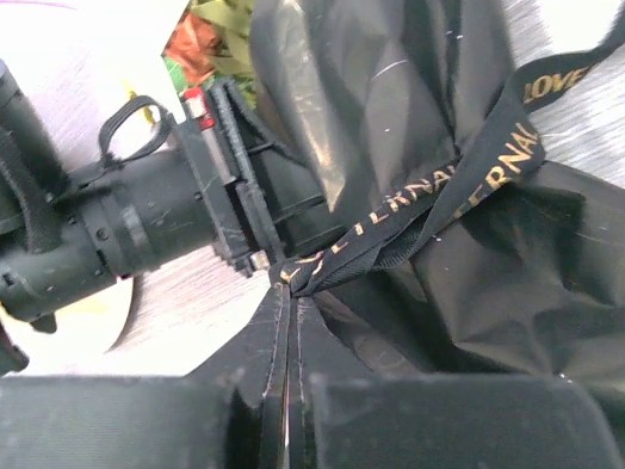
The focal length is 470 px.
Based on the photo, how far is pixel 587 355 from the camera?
23.1 centimetres

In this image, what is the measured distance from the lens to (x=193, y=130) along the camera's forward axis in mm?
215

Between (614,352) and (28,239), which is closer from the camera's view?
(28,239)

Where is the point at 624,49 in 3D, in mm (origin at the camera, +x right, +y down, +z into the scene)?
(160, -95, 244)

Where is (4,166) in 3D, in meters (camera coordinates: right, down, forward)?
(-0.115, -0.025, 0.170)

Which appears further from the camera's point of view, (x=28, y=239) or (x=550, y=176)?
(x=550, y=176)

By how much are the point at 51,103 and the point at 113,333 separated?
1.244 ft

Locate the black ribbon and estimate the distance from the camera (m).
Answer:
(475,179), 0.217 m

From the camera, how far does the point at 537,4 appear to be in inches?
10.69

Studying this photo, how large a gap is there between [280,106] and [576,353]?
0.643ft

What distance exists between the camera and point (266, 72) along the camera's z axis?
251mm

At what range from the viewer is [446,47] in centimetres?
25.0

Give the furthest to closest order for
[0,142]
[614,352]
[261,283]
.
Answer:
[261,283] → [614,352] → [0,142]

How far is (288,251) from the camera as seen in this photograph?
0.244 metres

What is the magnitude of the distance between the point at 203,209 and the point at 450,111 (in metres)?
0.138

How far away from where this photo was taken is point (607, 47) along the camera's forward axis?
0.247 metres

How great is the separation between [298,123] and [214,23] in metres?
0.122

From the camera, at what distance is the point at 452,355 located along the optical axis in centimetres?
26.2
